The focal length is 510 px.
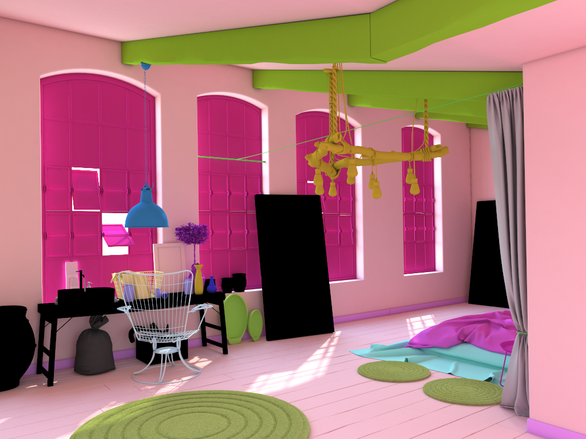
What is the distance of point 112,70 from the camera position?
258 inches

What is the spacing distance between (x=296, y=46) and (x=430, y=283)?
7689mm

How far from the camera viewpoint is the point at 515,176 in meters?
4.33

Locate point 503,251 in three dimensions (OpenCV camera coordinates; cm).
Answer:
(178, 22, 428)

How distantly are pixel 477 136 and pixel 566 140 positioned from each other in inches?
304

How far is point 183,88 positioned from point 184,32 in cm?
221

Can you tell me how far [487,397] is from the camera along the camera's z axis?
478 cm

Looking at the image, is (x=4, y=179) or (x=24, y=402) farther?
(x=4, y=179)

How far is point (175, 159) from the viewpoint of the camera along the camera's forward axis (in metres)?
7.06

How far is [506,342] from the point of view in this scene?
5.20m

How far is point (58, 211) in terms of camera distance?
6.33 metres

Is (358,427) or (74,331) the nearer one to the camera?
(358,427)

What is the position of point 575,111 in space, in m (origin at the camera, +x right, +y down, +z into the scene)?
(2.08, -0.84, 3.72)

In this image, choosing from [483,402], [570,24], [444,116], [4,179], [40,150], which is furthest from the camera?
[444,116]

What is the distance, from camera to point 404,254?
33.6ft

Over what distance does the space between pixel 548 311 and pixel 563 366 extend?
1.35 ft

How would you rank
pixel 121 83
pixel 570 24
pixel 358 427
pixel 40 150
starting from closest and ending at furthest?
1. pixel 570 24
2. pixel 358 427
3. pixel 40 150
4. pixel 121 83

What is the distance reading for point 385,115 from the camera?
9641 millimetres

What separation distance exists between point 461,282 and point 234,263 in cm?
556

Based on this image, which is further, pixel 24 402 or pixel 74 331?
pixel 74 331

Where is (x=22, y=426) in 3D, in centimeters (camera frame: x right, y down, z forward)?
(-229, 171, 430)

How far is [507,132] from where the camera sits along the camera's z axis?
4.20 m

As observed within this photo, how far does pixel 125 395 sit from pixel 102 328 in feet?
5.16
